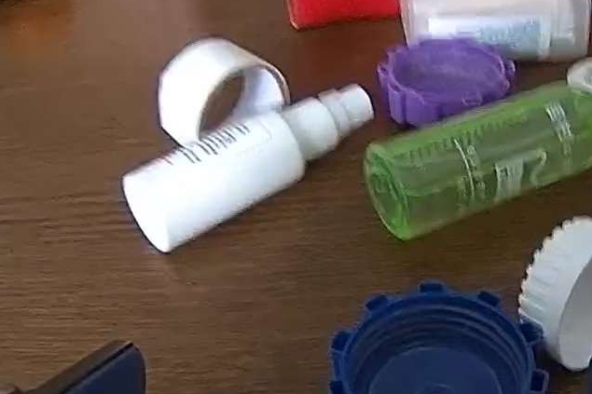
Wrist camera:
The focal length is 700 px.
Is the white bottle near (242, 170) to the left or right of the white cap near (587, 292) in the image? Left
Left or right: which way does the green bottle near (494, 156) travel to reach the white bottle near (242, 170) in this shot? Left
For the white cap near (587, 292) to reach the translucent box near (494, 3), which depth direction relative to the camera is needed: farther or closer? Farther
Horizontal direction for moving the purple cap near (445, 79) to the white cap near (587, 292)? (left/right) Right
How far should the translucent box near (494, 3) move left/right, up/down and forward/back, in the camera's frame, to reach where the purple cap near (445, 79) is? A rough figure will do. 2 cm left, then 4 cm down, then 2 cm back
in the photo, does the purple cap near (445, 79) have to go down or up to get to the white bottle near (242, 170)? Down
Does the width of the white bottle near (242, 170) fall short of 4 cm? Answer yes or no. Yes
